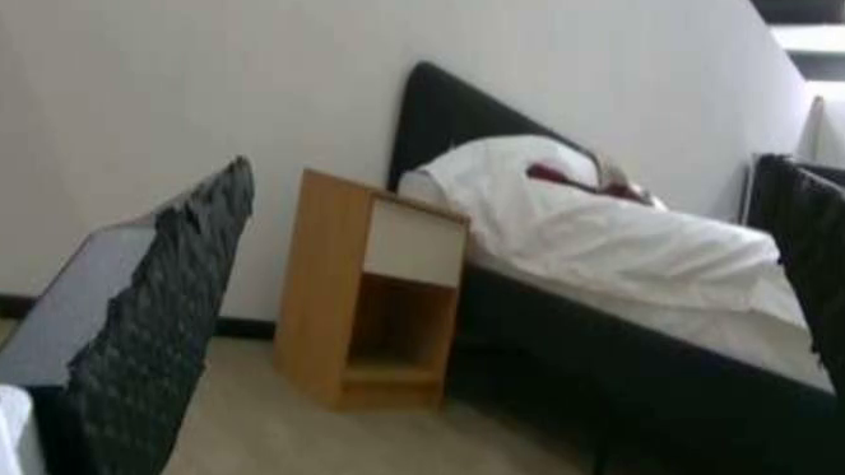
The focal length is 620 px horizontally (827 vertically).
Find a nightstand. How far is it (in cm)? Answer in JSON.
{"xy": [377, 257], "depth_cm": 149.0}
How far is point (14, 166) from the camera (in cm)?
140.5
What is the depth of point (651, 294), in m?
1.440
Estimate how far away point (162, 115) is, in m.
1.620
